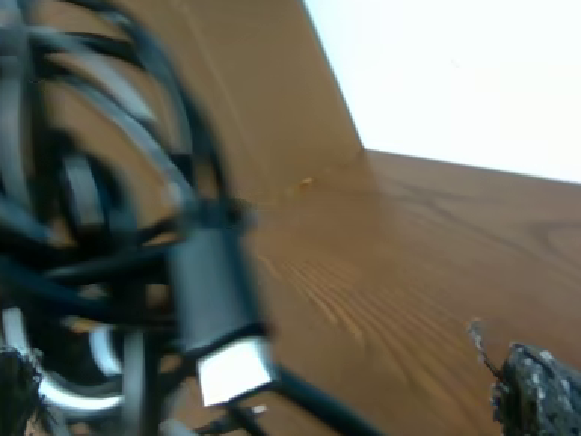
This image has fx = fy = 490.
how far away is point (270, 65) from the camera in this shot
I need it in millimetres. roughly 963 mm
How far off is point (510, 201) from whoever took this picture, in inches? roughly 26.3 in
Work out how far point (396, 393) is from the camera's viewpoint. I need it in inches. roughly 18.4 in
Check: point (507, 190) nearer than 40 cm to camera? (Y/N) N
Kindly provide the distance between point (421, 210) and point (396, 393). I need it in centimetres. roughly 34.4 cm
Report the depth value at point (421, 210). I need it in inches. roughly 29.4 in
